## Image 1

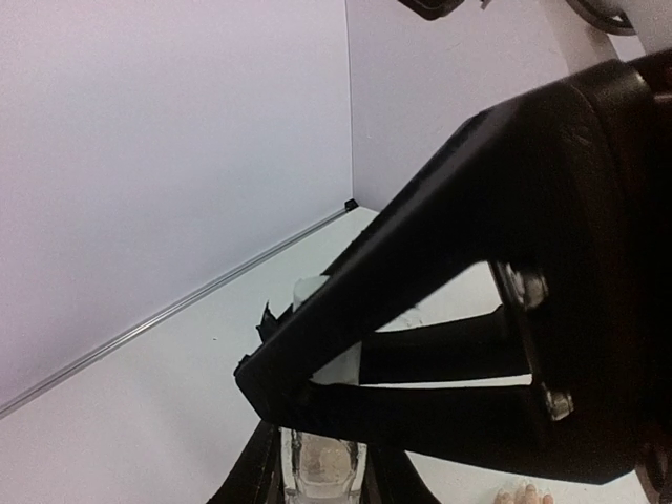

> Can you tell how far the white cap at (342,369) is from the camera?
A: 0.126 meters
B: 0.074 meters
B
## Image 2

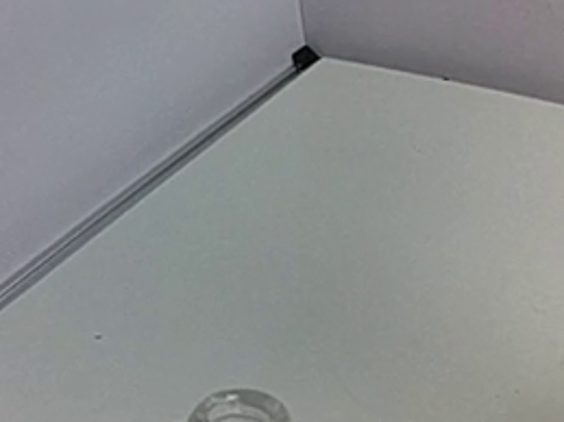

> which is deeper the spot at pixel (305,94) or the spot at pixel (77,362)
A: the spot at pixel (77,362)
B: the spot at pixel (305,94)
B
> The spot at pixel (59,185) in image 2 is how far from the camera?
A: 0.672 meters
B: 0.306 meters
A
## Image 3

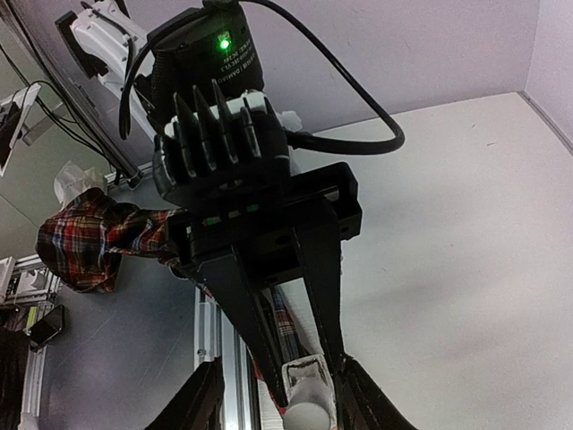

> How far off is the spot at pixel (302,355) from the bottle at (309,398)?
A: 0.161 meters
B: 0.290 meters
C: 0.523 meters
B
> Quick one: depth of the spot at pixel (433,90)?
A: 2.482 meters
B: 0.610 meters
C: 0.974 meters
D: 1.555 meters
B
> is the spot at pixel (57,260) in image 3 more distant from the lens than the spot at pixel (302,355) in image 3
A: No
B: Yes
B
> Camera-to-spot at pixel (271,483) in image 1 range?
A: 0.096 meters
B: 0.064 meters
B
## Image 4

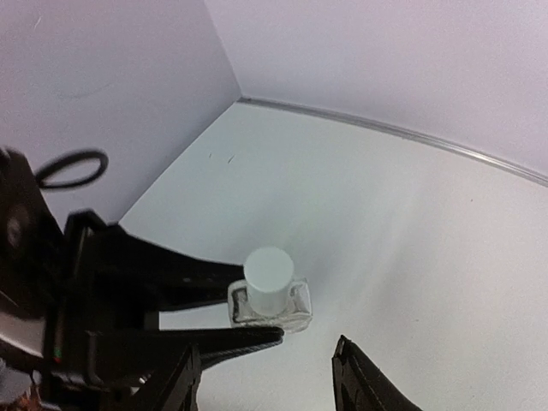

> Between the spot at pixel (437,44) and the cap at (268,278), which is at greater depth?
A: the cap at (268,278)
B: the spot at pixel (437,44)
B
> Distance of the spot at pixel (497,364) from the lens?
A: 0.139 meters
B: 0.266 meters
B
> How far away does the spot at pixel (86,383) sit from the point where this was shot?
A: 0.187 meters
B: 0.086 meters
B
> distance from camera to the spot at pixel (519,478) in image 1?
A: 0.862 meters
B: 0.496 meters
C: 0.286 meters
C
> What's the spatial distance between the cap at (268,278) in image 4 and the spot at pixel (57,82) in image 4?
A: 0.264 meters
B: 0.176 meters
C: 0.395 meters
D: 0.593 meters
D
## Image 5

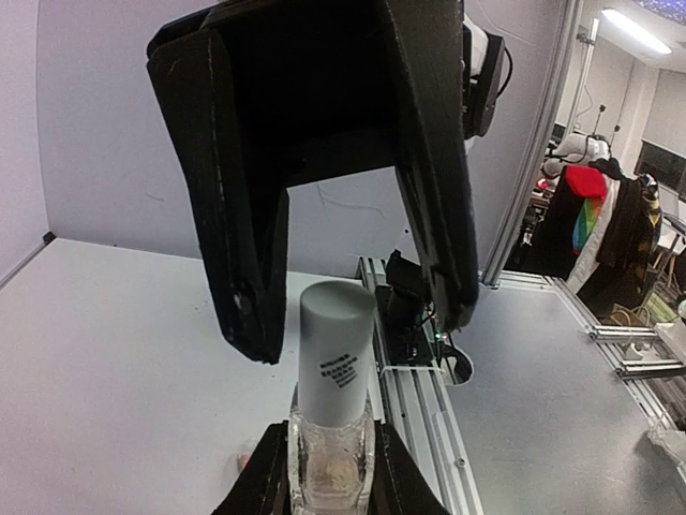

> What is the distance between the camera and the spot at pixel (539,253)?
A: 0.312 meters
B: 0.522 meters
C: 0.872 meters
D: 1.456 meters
D
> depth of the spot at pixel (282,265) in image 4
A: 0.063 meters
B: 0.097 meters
B
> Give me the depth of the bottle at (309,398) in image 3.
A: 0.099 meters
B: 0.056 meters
A
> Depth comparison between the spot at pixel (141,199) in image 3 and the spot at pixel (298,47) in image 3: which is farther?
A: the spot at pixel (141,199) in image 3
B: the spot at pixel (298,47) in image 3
A
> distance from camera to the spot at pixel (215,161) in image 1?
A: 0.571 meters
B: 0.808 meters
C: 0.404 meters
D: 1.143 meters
A
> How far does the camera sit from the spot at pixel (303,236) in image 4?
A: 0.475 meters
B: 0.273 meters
A
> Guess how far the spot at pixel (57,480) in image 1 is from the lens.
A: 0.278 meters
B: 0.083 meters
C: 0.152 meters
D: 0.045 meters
A
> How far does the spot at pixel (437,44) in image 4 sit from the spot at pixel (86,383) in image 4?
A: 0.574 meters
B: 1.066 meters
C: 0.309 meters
A
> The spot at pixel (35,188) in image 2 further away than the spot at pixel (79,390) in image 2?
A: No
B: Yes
B
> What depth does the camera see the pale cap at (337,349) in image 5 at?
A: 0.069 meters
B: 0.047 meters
A
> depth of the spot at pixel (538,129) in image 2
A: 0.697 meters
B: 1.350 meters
A
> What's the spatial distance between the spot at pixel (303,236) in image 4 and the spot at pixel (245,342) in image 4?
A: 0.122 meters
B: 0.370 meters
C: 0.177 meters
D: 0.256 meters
B
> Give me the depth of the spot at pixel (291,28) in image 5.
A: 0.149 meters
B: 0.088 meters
B
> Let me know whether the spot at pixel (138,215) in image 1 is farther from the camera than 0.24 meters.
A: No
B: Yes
B
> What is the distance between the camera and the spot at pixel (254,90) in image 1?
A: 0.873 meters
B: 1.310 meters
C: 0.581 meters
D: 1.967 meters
C
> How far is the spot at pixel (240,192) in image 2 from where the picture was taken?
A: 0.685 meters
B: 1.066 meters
A
